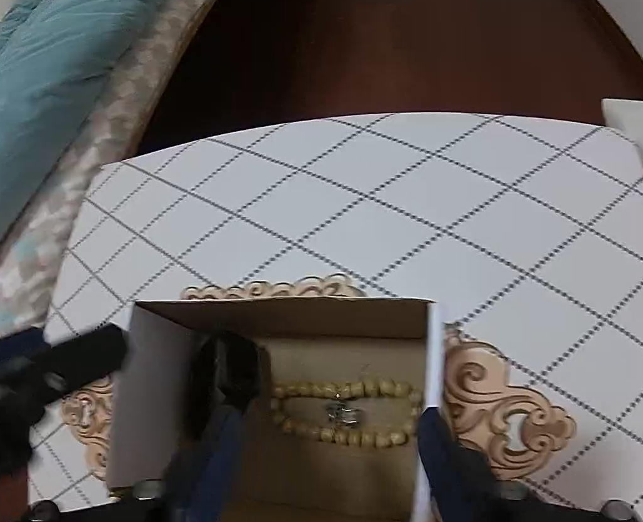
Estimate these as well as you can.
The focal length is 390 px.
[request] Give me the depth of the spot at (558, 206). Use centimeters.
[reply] That's 23.2 cm.
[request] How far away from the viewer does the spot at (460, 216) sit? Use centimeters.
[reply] 24.9 cm, roughly.
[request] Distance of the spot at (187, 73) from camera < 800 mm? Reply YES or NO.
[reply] NO
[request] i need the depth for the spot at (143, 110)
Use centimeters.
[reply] Maybe 50.1 cm.
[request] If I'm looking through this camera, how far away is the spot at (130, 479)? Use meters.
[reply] Roughly 0.183 m from the viewpoint.
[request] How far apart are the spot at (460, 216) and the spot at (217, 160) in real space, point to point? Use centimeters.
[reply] Just about 21.3 cm.
